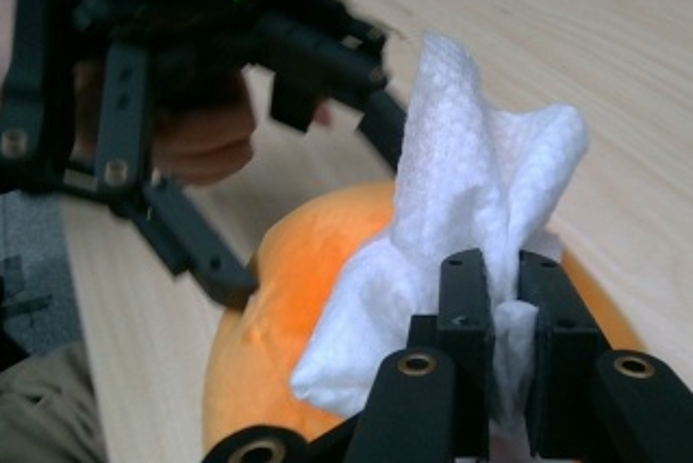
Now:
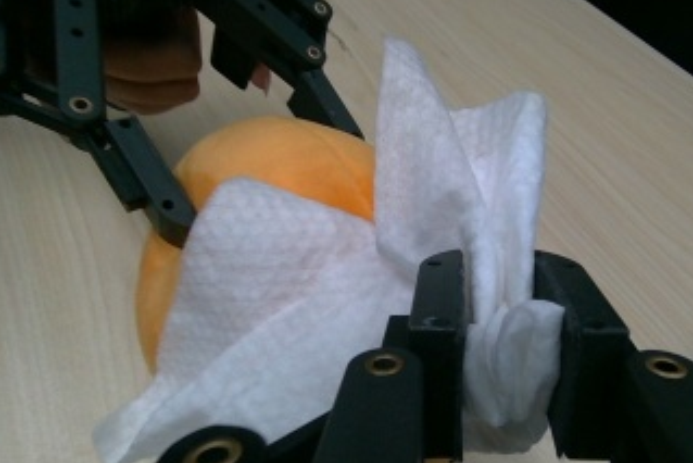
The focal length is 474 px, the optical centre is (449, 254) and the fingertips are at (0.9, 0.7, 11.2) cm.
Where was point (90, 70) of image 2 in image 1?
[130, 137]
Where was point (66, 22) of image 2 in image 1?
[113, 96]
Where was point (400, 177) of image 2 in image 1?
[426, 169]
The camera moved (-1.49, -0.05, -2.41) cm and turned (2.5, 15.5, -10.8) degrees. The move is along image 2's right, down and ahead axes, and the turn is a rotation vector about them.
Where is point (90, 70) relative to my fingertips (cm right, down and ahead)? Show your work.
Match in image 1: (130, 137)
Lens distortion: small
Corrected for the turn = (130, 137) rotated by (-2.5, -15.5, 10.8) degrees = (-60, 46)
Disparity in x = -60 - 90 = -150 px
Pixels from centre = -60 - 449 = -509 px
Depth = (focal length · move right - pixels from centre · move ahead) / disparity = (474 · (-1.49) - (-509) · (-2.41)) / (-150) = (-706.26 - 1226.69) / (-150) = -1932.95 / (-150) = 12.9 cm
Right of the camera ≈ -9.9 cm
Down from the camera ≈ -5.1 cm
Offset = (right, down, depth) - fingertips = (-9.9, -5.1, 12.9) - (0.9, 0.7, 11.2) = (-10.8, -5.8, 1.7) cm
Between the fingers? no
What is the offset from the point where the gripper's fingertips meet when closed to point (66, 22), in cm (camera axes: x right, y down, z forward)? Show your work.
Match in image 1: (113, 96)
Lens distortion: small
Corrected for the turn = (113, 96) rotated by (-2.5, -15.5, 10.8) degrees = (-73, -10)
Disparity in x = -73 - 66 = -139 px
Pixels from centre = -73 - 449 = -522 px
Depth = (focal length · move right - pixels from centre · move ahead) / disparity = (474 · (-1.49) - (-522) · (-2.41)) / (-139) = (-706.26 - 1258.02) / (-139) = -1964.28 / (-139) = 14.1 cm
Right of the camera = (x - centre x) · depth / focal length = (66 - 449) · 14.1 / 474 = -11.4 cm
Down from the camera = (y - centre y) · depth / focal length = (22 - 254) · 14.1 / 474 = -6.9 cm
Offset = (right, down, depth) - fingertips = (-11.4, -6.9, 14.1) - (0.9, 0.7, 11.2) = (-12.3, -7.6, 2.9) cm
Between the fingers? no
